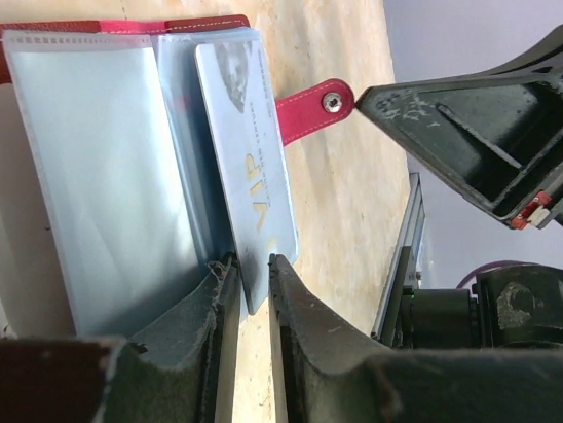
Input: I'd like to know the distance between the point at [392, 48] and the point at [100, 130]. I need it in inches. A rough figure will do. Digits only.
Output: 24
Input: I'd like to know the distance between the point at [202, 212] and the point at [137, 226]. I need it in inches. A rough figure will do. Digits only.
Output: 1
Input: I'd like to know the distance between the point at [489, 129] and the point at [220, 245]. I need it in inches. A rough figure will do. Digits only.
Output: 6
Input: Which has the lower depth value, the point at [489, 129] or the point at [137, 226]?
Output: point at [137, 226]
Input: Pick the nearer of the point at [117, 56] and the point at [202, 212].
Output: point at [117, 56]
